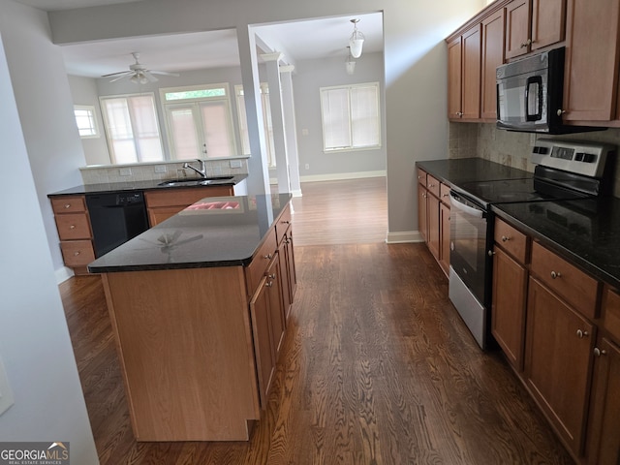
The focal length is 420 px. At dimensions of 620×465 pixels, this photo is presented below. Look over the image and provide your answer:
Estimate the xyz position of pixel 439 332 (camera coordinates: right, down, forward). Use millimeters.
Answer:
(819, 635, 2684)

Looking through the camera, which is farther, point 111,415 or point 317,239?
point 317,239

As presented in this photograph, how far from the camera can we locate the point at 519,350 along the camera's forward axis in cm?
197

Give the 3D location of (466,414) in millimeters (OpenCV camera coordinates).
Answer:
(718, 833, 1944)

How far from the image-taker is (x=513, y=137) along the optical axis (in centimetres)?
337

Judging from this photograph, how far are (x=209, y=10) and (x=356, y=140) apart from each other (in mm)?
5561

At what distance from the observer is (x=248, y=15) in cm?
414

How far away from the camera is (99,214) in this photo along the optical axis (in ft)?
13.7

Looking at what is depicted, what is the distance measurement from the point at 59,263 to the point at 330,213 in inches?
140

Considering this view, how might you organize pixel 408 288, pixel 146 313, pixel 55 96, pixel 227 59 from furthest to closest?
1. pixel 227 59
2. pixel 55 96
3. pixel 408 288
4. pixel 146 313

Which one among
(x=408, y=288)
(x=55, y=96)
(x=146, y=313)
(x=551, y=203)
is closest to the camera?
(x=146, y=313)

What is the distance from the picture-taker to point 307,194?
8.02m

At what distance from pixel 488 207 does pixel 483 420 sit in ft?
3.42

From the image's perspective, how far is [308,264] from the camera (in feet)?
13.6

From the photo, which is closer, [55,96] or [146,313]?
[146,313]

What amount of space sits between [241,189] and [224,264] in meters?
2.81

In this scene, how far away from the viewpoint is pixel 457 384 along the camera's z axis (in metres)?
2.17

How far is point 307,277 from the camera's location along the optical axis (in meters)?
3.81

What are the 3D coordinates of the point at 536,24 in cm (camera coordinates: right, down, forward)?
(123, -113, 231)

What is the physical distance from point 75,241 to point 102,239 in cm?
29

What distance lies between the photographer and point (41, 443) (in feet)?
3.58

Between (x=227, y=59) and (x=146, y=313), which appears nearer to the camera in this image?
(x=146, y=313)

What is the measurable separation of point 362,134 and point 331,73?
144 centimetres
